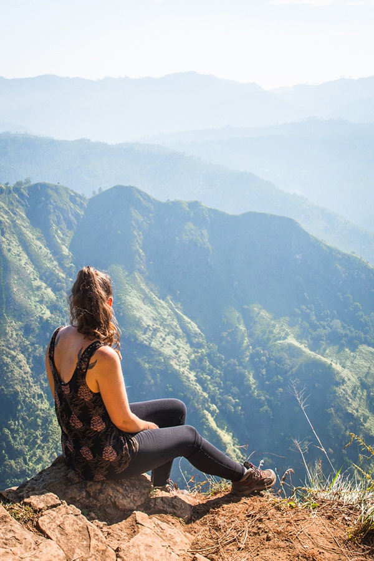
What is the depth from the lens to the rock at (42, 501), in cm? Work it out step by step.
Opposite edges: (23, 504), (58, 497)
Actual size across the view ≈ 26.9 cm
Size in the image = √((58 - 23)² + (504 - 497)²) = 36 px
Focal length ≈ 370 px
Depth = focal length · actual size / size in the image = 370 · 26.9 / 36 = 276.5 cm
